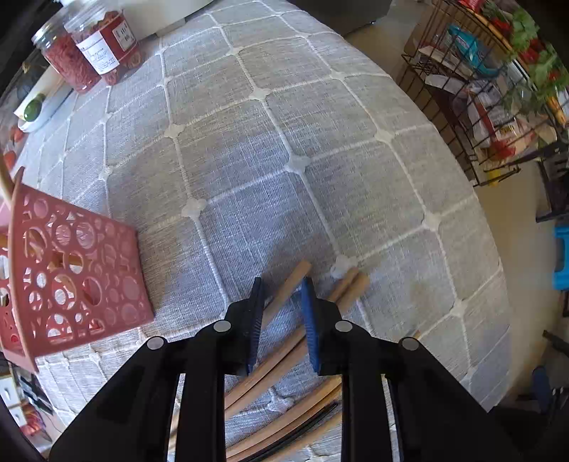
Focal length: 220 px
How far does the point at [244, 139] lie from the point of view of this shot? Answer: Around 13.8 cm.
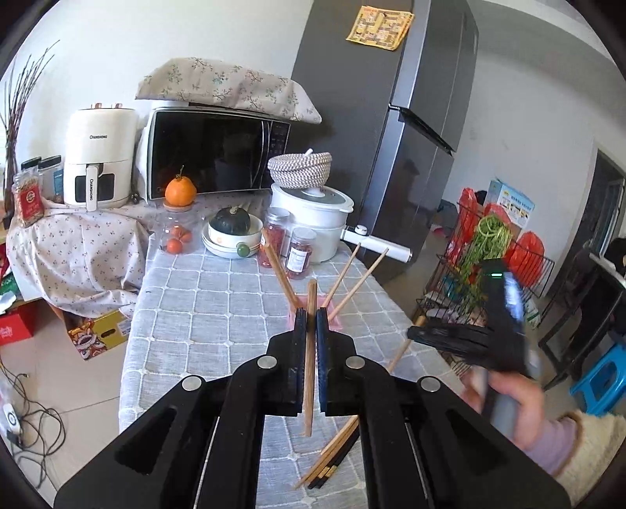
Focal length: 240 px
How far does the grey checked tablecloth seen at [219, 309] lie from the point of view of this shot? Answer: Around 44.5 cm.
